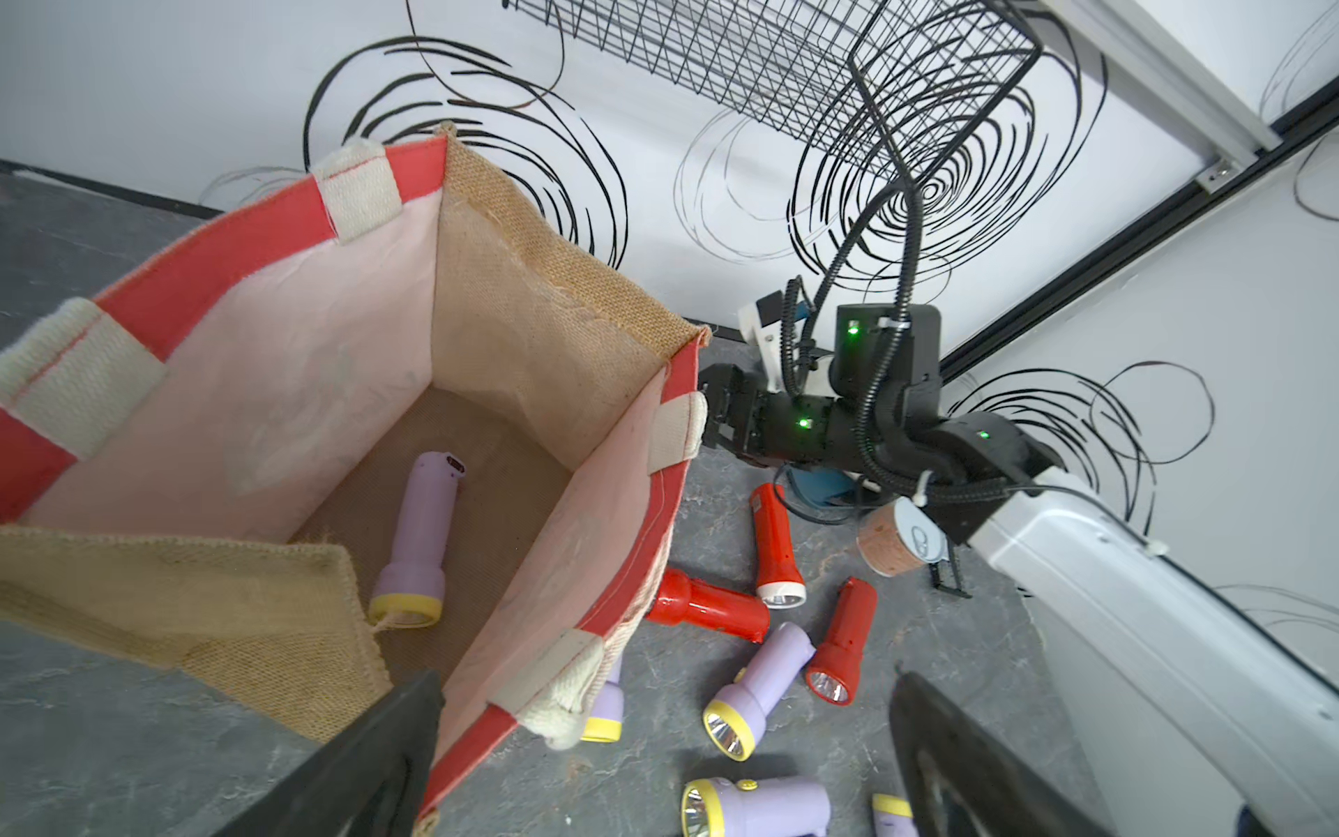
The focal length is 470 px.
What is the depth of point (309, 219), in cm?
21.6
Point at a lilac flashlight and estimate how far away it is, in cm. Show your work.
Location: (736, 713)
Opposite edges: (718, 746), (798, 626)
Span in pixels = √((798 - 718)² + (746 - 626)²) = 144 px
Physical span ≈ 12.1 cm
Depth = focal length · physical span / span in pixels = 470 · 12.1 / 144 = 39.5 cm
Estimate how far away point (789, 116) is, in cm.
45.7
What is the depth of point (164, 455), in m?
0.199
